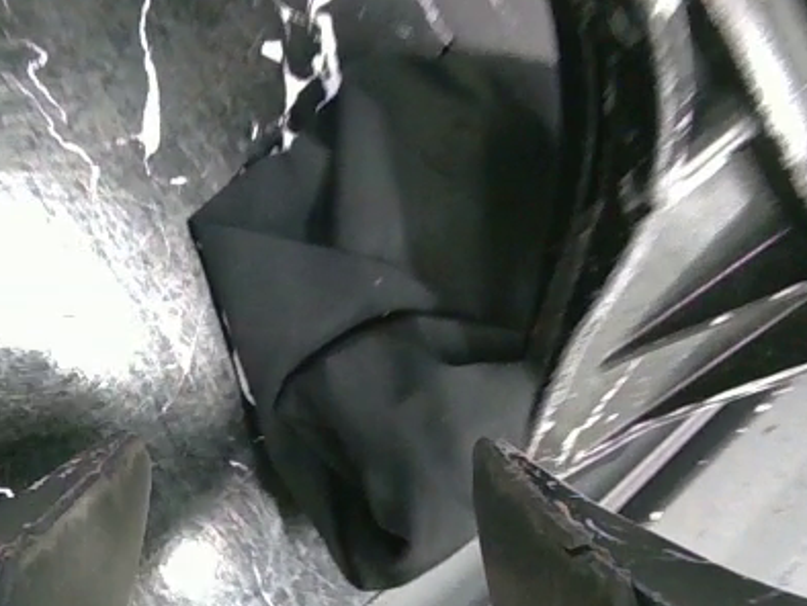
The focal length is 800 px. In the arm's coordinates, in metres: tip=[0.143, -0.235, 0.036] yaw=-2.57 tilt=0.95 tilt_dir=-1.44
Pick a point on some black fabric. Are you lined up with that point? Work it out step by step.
Black fabric: pixel (377, 256)
Where the gripper would land if lowered straight down: (244, 440)
Error right in the image: about 0.028 m
Error up in the image: about 0.042 m
Image right, in the arm's axes = (cos(yaw), sin(yaw)) = (cos(-2.57), sin(-2.57)) = (-0.841, -0.541)
Image up, in the arm's axes = (-sin(yaw), cos(yaw)) = (0.541, -0.841)
Move = error right * image right + error up * image up = 0.028 * (-0.841, -0.541) + 0.042 * (0.541, -0.841) = (-0.001, -0.050) m
Goal = tip + move = (0.143, -0.235) + (-0.001, -0.050) = (0.142, -0.285) m
Length of the move = sqrt((-0.001)^2 + (-0.050)^2) = 0.050 m
Lined up (within 0.02 m)? 0.050 >= 0.02, so no
